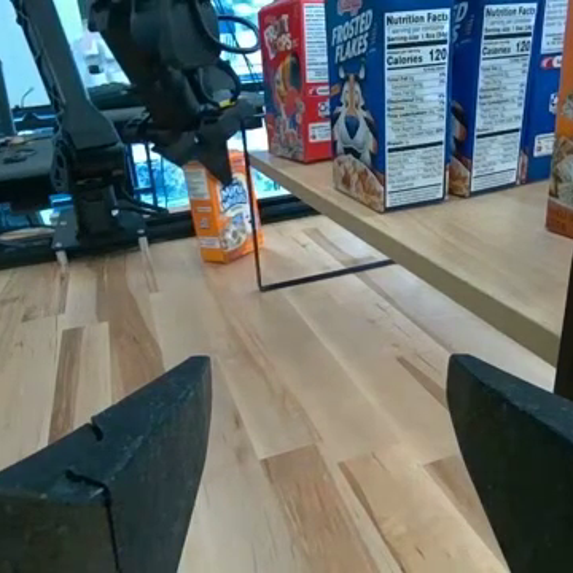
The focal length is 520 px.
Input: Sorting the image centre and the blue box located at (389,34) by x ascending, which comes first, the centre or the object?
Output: the centre
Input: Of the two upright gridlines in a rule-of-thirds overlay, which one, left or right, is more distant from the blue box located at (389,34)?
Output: left
